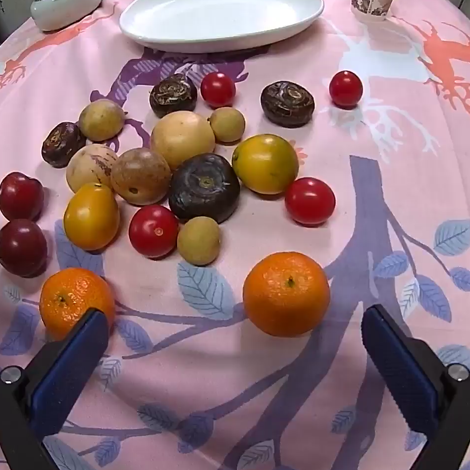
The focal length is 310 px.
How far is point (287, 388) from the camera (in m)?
0.147
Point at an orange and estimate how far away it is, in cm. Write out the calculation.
Pixel: (285, 290)
Opposite edges: (242, 294), (330, 294)
Apparent size = 330 - 242 = 88 px
Physical size: about 4.4 cm
Depth = focal length * physical size / apparent size = 310 * 4.4 / 88 = 15.5 cm
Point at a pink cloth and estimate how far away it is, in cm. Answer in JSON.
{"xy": [458, 223], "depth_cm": 18.2}
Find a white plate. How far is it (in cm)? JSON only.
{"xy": [211, 13], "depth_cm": 33.6}
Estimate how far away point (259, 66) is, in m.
0.274
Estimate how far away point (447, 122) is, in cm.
22.4
